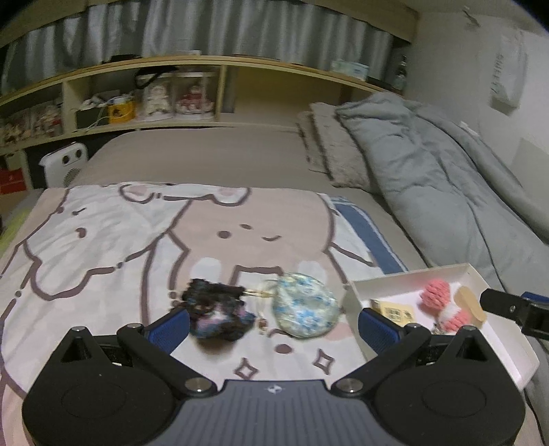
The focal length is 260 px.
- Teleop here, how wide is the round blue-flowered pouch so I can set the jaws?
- 0.092 metres
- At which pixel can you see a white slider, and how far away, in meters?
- no white slider in this image
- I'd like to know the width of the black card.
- no black card in view
